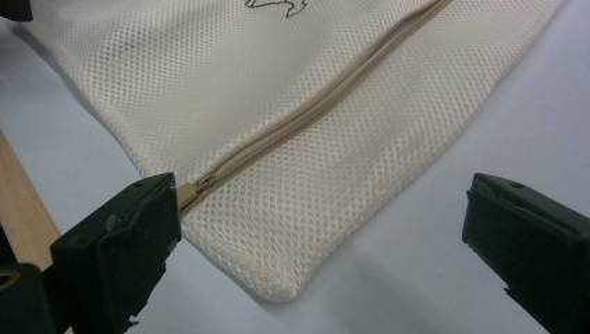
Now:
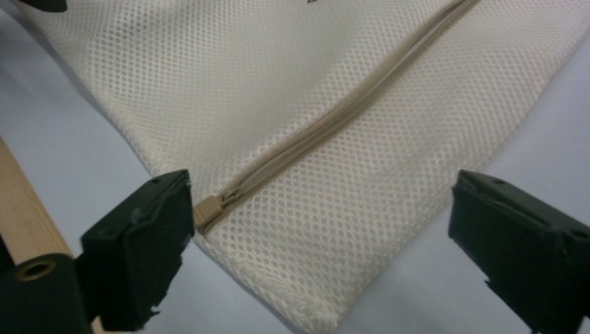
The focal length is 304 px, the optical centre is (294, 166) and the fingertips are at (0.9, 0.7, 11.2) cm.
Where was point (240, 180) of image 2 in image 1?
[214, 169]
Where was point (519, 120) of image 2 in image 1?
[473, 110]
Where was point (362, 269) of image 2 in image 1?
[320, 243]
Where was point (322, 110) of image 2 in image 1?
[291, 107]
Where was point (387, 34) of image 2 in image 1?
[353, 40]
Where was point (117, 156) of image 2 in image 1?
[109, 155]
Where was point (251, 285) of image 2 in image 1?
[220, 261]
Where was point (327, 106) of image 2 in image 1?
[296, 104]
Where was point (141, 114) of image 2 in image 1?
[132, 118]
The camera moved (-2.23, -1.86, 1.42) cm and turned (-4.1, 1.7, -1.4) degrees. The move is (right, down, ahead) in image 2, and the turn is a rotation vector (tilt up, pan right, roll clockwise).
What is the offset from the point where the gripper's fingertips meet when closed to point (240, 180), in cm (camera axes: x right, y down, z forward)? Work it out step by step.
Match in image 1: (214, 169)
Lens distortion: small
Without the rotation = (214, 169) rotated by (4.1, -1.7, 1.4) degrees = (204, 145)
Shift in x = 204 - 240 = -36 px
Pixels from centre = 204 - 294 = -90 px
Depth = (focal length · move right - pixels from centre · move ahead) / shift = (304 · (-2.23) - (-90) · 1.42) / (-36) = (-677.92 - (-127.8)) / (-36) = -550.12 / (-36) = 15.3 cm
Right of the camera = (x - centre x) · depth / focal length = (240 - 294) · 15.3 / 304 = -2.7 cm
Down from the camera = (y - centre y) · depth / focal length = (180 - 166) · 15.3 / 304 = 0.7 cm
Offset = (right, down, depth) - fingertips = (-2.7, 0.7, 15.3) - (0.9, 0.7, 11.2) = (-3.6, 0.0, 4.1) cm
Would closing now pinch that exact spot? no
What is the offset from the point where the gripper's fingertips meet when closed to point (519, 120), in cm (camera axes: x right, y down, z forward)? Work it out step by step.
Match in image 1: (473, 110)
Lens distortion: small
Without the rotation = (473, 110) rotated by (4.1, -1.7, 1.4) degrees = (465, 93)
Shift in x = 465 - 519 = -54 px
Pixels from centre = 465 - 294 = 171 px
Depth = (focal length · move right - pixels from centre · move ahead) / shift = (304 · (-2.23) - 171 · 1.42) / (-54) = (-677.92 - 242.82) / (-54) = -920.74 / (-54) = 17.1 cm
Right of the camera = (x - centre x) · depth / focal length = (519 - 294) · 17.1 / 304 = 12.7 cm
Down from the camera = (y - centre y) · depth / focal length = (120 - 166) · 17.1 / 304 = -2.6 cm
Offset = (right, down, depth) - fingertips = (12.7, -2.6, 17.1) - (0.9, 0.7, 11.2) = (11.8, -3.3, 5.9) cm
Would closing now pinch that exact spot? no
